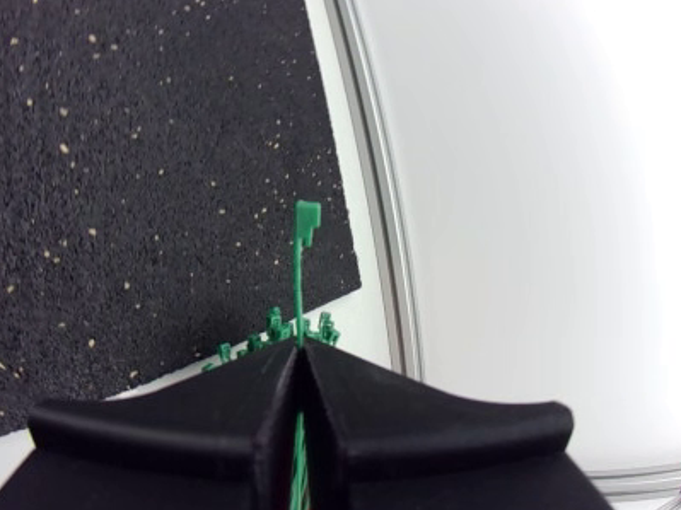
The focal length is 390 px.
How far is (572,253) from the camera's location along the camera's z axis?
1.503 feet

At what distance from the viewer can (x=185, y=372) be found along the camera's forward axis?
268 mm

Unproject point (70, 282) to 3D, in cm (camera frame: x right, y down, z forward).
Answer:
(-16.4, 1.8, 19.6)

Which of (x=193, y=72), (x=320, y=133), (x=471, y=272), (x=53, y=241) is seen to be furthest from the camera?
(x=471, y=272)

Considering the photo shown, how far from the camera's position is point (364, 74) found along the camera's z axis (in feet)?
1.71

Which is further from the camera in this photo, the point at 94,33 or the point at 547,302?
the point at 547,302

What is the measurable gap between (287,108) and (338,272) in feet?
0.63

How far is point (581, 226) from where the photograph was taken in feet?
1.47

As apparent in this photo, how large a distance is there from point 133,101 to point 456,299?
0.49 m

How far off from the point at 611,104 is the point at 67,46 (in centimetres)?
58.6

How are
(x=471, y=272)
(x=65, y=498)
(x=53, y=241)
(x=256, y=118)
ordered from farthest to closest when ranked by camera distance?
(x=471, y=272) → (x=256, y=118) → (x=53, y=241) → (x=65, y=498)

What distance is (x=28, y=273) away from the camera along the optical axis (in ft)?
0.56

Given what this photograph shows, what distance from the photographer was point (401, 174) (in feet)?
1.87

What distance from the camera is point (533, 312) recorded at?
1.638ft

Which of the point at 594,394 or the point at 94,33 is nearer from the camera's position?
the point at 94,33

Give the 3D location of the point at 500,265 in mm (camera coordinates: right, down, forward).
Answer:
(227, 15, 515)

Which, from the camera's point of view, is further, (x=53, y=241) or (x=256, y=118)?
(x=256, y=118)

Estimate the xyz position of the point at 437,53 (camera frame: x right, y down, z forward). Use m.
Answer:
(0.148, -0.292, 0.503)

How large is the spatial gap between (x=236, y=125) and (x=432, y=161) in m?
0.31

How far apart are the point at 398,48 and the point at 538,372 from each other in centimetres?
52.9

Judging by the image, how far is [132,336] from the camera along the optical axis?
23.0 cm

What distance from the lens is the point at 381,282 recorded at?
566 millimetres

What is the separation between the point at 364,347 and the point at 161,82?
1.315ft
